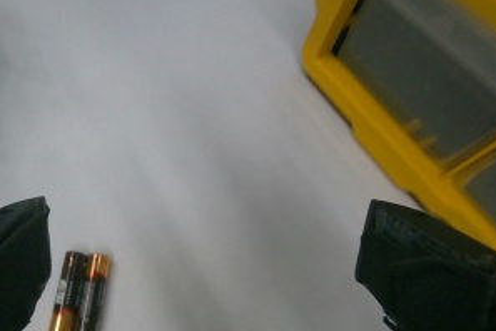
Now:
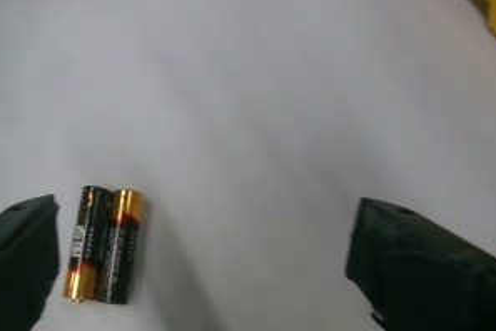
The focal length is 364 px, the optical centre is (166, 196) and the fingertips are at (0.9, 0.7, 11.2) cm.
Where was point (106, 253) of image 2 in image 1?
[80, 300]
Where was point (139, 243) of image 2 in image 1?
[106, 293]
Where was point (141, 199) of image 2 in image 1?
[107, 261]
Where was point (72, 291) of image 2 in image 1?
[55, 329]
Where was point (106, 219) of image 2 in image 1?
[81, 276]
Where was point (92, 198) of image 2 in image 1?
[72, 260]
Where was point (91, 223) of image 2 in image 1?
[70, 278]
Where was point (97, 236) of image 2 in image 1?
[75, 288]
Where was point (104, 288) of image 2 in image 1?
[78, 326]
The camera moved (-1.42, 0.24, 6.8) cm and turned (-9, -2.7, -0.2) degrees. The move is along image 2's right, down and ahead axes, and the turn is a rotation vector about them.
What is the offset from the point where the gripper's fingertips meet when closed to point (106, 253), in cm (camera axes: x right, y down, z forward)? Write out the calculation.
In image 1: (80, 300)
Lens distortion: small
Corrected for the turn = (80, 300) rotated by (9, 2.7, 0.2) degrees = (100, 239)
Parallax in y = 239 - 253 = -14 px
Pixels from centre = 239 - 196 = 43 px
Depth = (focal length × move down - pixels from centre × move ahead) / parallax = (364 × 0.24 - 43 × 6.8) / (-14) = (87.36 - 292.4) / (-14) = -205.04 / (-14) = 14.6 cm
Right of the camera = (x - centre x) × depth / focal length = (106 - 166) × 14.6 / 364 = -2.4 cm
Down from the camera = (y - centre y) × depth / focal length = (253 - 196) × 14.6 / 364 = 2.3 cm
Offset = (right, down, depth) - fingertips = (-2.4, 2.3, 14.6) - (0.9, 0.7, 11.2) = (-3.3, 1.6, 3.4) cm
Between the fingers? no
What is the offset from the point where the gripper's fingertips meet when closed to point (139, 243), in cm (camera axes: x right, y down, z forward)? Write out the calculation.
In image 1: (106, 293)
Lens distortion: small
Corrected for the turn = (106, 293) rotated by (9, 2.7, 0.2) degrees = (125, 233)
Parallax in x = 125 - 139 = -14 px
Pixels from centre = 125 - 166 = -41 px
Depth = (focal length × move right - pixels from centre × move ahead) / parallax = (364 × (-1.42) - (-41) × 6.8) / (-14) = (-516.88 - (-278.8)) / (-14) = -238.08 / (-14) = 17.0 cm
Right of the camera = (x - centre x) × depth / focal length = (139 - 166) × 17.0 / 364 = -1.3 cm
Down from the camera = (y - centre y) × depth / focal length = (243 - 196) × 17.0 / 364 = 2.2 cm
Offset = (right, down, depth) - fingertips = (-1.3, 2.2, 17.0) - (0.9, 0.7, 11.2) = (-2.2, 1.5, 5.8) cm
Between the fingers? no
